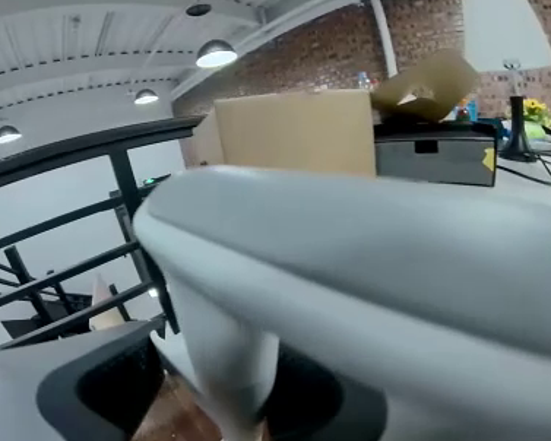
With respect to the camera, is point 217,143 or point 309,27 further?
point 309,27

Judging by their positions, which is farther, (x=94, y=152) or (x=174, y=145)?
(x=174, y=145)

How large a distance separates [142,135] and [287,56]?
3.386 m

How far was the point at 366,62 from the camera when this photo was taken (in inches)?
97.19

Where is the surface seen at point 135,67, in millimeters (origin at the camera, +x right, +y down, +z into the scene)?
(-2469, -2951, 3052)

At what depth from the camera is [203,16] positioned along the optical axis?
263.1 cm

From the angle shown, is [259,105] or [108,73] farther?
[108,73]

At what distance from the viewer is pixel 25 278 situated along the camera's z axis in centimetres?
167.1

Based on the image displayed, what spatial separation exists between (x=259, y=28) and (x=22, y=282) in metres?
5.413

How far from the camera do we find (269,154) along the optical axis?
0.244 meters

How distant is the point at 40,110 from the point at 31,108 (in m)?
0.211

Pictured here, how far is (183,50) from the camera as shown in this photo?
3.593 m

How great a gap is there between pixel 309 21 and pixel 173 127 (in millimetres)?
3262

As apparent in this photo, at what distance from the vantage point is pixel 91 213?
0.543m

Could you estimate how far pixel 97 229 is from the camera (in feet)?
14.064

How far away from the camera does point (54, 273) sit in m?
0.461

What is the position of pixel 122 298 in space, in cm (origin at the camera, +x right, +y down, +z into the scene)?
(-54.5, 29.9, 65.0)

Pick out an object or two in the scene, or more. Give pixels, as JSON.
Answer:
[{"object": "handle", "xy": [225, 355]}]
